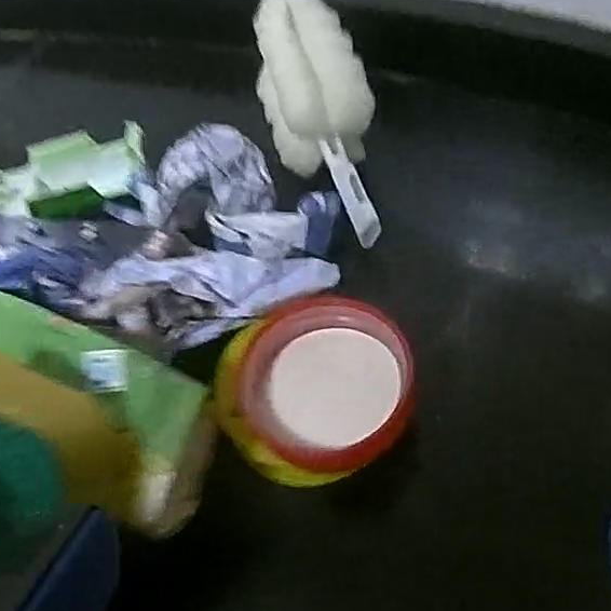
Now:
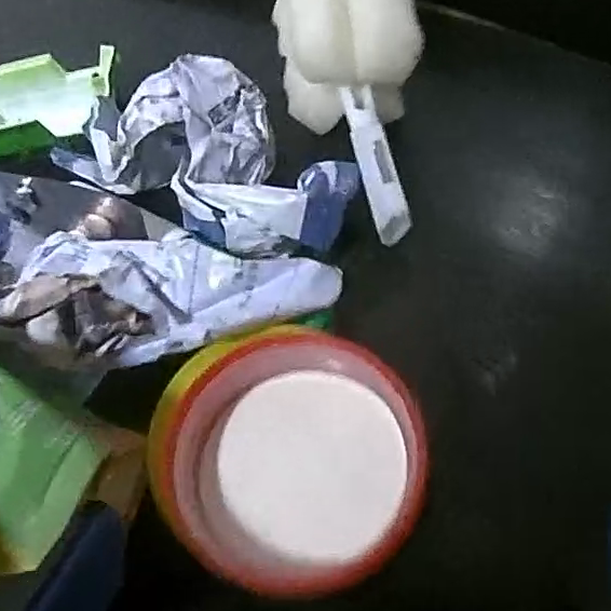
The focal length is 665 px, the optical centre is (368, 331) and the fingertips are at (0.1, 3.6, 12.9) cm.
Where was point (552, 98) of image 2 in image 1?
[479, 133]
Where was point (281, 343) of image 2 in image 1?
[305, 308]
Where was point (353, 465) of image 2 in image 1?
[364, 380]
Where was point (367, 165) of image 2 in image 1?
[345, 192]
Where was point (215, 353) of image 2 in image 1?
[256, 326]
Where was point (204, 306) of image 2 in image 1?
[246, 295]
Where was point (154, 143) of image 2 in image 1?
[188, 192]
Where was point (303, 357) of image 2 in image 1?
[322, 317]
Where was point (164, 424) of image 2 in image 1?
[227, 379]
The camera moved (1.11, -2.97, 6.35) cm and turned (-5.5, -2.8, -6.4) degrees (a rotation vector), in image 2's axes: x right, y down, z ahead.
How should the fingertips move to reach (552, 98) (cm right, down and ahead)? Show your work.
Same point in image 1: (479, 133)
Lens distortion: too large to triangulate
Estimated depth ≈ 19.9 cm
Right of the camera ≈ 5.9 cm
Down from the camera ≈ -7.5 cm
Offset = (right, down, depth) - fingertips = (5.9, -7.5, 19.9) - (0.1, 3.6, 12.9) = (5.8, -11.1, 7.0) cm
Between the fingers? no
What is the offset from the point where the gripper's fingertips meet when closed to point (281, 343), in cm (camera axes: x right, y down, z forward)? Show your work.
Same point in image 1: (305, 308)
Lens distortion: small
Without the rotation = (305, 308) rotated by (5.5, 2.8, 6.4) degrees = (344, 239)
Disparity in y = 239 - 343 = -104 px
Pixels from centre = 239 - 331 = -92 px
Depth = (focal length × move down - pixels from centre × move ahead) / disparity = (665 × (-2.97) - (-92) × 6.35) / (-104) = (-1975.05 - (-584.2)) / (-104) = -1390.85 / (-104) = 13.4 cm
Right of the camera = (x - centre x) × depth / focal length = (281 - 368) × 13.4 / 665 = -1.8 cm
Down from the camera = (y - centre y) × depth / focal length = (343 - 331) × 13.4 / 665 = 0.2 cm
Offset = (right, down, depth) - fingertips = (-1.8, 0.2, 13.4) - (0.1, 3.6, 12.9) = (-1.9, -3.4, 0.5) cm
Between the fingers? no
